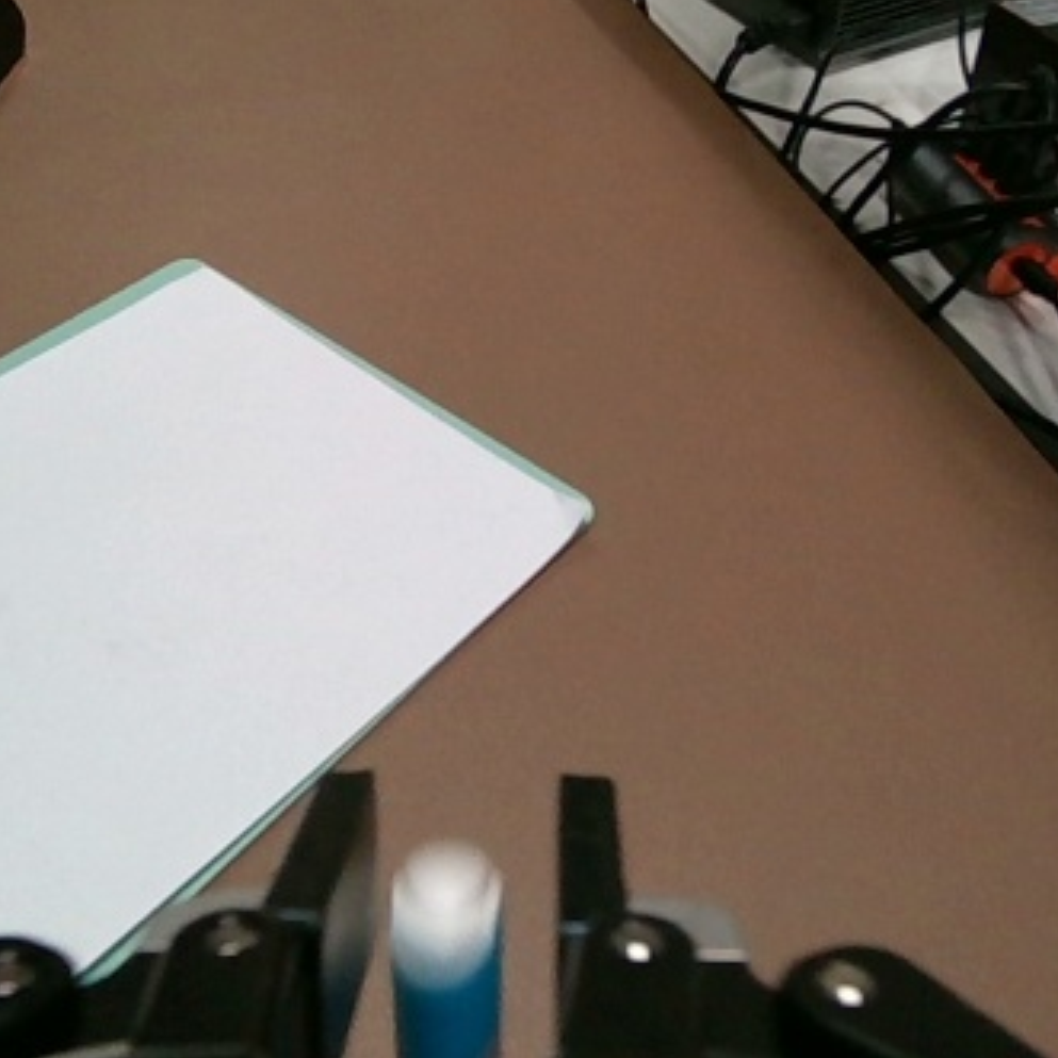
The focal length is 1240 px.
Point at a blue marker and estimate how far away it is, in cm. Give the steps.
Pixel: (442, 893)
Edges: (394, 1003), (500, 1003)
Apparent size = 500 − 394 = 106 px
Actual size ≈ 1.2 cm
Depth = focal length × actual size ÷ apparent size = 1240 × 1.2 ÷ 106 = 14.0 cm
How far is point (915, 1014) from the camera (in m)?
0.105
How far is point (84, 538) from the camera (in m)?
0.409
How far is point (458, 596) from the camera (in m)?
0.400
